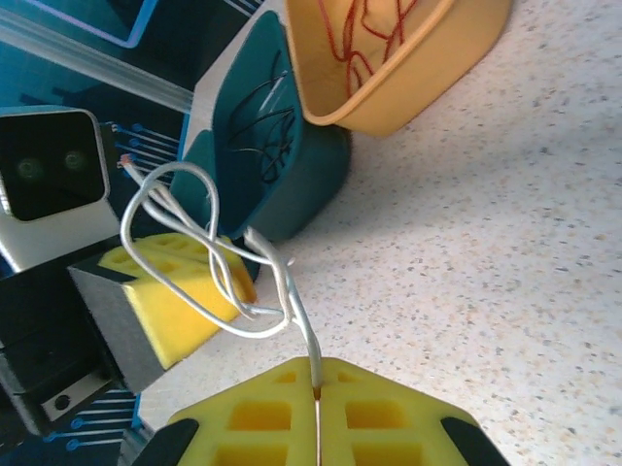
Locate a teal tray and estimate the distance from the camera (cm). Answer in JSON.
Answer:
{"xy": [321, 184], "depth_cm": 33.3}

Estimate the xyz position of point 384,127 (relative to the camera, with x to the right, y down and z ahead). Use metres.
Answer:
(0.056, -0.085, 0.294)

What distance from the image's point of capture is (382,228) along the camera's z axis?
301 mm

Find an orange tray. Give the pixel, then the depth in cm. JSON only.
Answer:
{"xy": [419, 91], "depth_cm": 26.4}

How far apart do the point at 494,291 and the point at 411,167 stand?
0.114 meters

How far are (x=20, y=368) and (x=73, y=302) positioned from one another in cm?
2.9

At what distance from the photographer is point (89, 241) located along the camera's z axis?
17.3 centimetres

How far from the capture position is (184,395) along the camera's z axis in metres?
0.546

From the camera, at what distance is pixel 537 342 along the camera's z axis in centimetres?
19.5

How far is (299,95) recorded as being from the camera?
0.314m

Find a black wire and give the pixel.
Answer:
(271, 116)

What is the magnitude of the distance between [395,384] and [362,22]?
0.380 meters

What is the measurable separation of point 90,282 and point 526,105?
248 mm

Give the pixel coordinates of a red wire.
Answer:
[374,29]

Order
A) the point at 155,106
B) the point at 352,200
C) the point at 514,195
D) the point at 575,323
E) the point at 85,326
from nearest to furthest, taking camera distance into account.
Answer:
1. the point at 85,326
2. the point at 575,323
3. the point at 514,195
4. the point at 352,200
5. the point at 155,106

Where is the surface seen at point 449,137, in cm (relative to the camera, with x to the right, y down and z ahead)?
(9.6, -7.0, 26.7)

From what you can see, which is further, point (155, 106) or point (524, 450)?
point (155, 106)

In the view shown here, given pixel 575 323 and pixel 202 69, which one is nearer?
pixel 575 323

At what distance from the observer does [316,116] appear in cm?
28.8

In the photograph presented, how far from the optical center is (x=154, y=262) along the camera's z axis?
14.4cm

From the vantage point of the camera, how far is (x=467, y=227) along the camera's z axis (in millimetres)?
241
